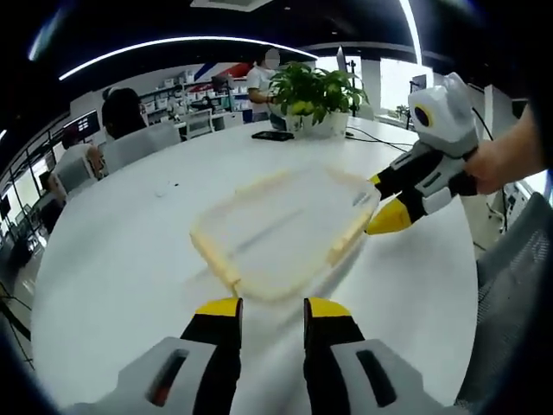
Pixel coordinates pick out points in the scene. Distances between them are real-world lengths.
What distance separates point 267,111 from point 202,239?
1.512 m

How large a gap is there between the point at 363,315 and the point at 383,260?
0.076m

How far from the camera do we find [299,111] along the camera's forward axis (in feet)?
1.868

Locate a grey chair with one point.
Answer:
(518, 285)

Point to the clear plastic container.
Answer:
(276, 229)

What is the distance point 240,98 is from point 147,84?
2879mm

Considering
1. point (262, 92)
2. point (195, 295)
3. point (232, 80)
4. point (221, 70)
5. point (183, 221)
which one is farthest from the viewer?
point (221, 70)

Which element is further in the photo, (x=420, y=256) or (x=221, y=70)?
(x=221, y=70)

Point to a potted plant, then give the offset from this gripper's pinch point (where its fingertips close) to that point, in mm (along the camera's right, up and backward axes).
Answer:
(315, 91), offset (153, 496, -420)

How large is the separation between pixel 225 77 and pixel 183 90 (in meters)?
1.351

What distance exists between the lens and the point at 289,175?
20.7cm

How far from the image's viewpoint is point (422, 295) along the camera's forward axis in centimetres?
13.4

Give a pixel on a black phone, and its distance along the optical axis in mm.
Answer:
(272, 135), 678 mm

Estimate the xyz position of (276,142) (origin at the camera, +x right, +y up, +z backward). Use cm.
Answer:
(0.9, 25.9, -62.6)

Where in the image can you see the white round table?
(104,259)

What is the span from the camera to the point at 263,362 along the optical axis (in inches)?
4.26

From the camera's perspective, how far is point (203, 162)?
1.635ft

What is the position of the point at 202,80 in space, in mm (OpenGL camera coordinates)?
(-2187, 4052, -4161)

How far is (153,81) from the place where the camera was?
10.729 ft

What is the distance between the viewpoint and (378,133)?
0.847 m

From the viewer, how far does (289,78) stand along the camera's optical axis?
0.544 meters

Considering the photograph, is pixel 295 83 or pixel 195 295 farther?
pixel 295 83
